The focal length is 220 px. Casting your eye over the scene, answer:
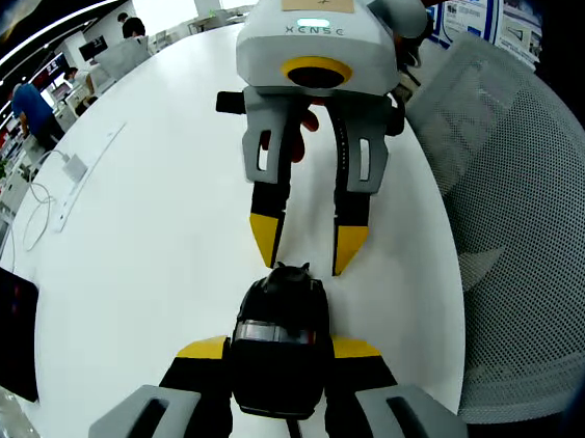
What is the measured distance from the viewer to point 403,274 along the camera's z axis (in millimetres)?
173

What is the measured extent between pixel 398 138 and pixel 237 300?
0.279 m

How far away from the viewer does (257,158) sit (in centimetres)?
14.0

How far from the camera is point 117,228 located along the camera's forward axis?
0.218 metres

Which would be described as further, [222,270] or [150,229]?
[150,229]

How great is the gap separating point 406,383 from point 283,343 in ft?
0.442

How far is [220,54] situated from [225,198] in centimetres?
66.2

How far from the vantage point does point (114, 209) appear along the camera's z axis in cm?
23.6

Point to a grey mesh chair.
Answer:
(529,227)

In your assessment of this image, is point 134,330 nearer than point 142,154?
Yes

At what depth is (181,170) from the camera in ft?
0.845

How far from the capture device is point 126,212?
231 mm

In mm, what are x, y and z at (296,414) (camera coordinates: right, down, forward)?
(3, 88, 71)

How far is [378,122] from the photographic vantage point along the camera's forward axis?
120mm

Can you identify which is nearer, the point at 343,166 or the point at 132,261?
the point at 343,166

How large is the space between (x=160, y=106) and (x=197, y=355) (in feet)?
1.678

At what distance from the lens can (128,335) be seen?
5.94 inches

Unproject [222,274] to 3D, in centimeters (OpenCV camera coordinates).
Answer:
(-6.1, 4.8, 18.3)
